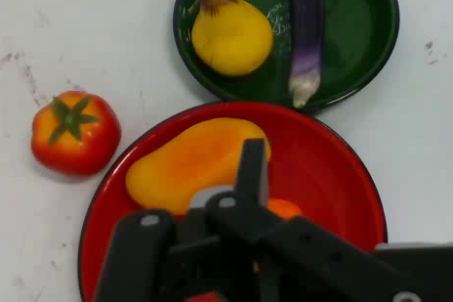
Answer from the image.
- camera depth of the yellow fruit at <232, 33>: 20.6 in
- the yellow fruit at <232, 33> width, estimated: 2.9 in
